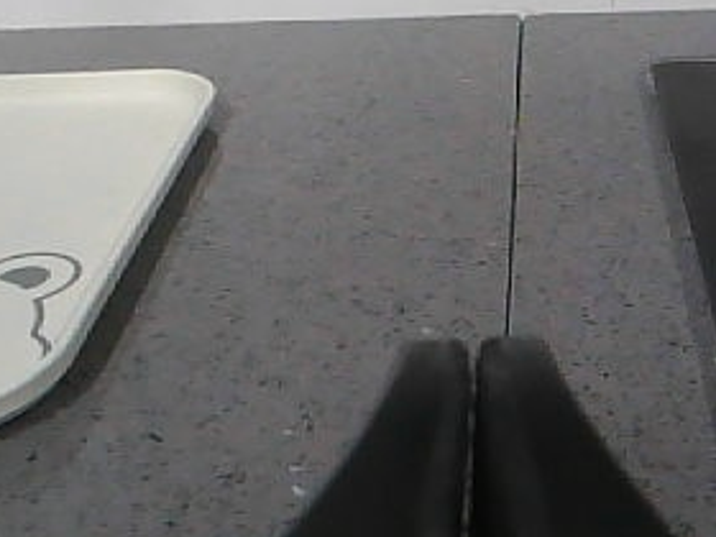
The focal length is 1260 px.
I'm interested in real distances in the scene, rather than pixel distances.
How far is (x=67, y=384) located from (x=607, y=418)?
6.01 inches

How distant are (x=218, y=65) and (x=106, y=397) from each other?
29.1 centimetres

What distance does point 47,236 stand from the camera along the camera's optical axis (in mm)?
459

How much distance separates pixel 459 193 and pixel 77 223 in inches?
5.41

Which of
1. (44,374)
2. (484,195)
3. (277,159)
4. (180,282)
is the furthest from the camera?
(277,159)

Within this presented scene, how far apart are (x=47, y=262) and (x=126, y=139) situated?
0.110 m

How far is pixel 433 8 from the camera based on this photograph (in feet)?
2.218

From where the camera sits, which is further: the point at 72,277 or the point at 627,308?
the point at 72,277

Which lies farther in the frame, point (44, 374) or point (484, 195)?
point (484, 195)

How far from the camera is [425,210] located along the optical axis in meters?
0.459

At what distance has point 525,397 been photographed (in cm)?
10.3

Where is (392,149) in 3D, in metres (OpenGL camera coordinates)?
(0.014, 0.048, -0.513)

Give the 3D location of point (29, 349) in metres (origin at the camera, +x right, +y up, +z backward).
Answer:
(-0.096, -0.023, -0.389)

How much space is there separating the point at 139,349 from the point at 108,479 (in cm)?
6.2

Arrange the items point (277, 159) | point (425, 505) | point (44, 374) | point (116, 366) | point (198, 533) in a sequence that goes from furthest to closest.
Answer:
point (277, 159) → point (116, 366) → point (44, 374) → point (198, 533) → point (425, 505)

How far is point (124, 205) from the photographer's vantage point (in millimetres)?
478

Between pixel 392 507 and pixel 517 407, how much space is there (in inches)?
0.70

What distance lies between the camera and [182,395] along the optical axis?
36.5 centimetres

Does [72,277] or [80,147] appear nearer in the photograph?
[72,277]

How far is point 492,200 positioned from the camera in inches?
18.14

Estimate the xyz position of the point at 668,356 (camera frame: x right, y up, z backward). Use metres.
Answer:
(0.088, -0.025, -0.359)

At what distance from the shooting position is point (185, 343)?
0.390 m

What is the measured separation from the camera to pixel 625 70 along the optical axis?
575 millimetres
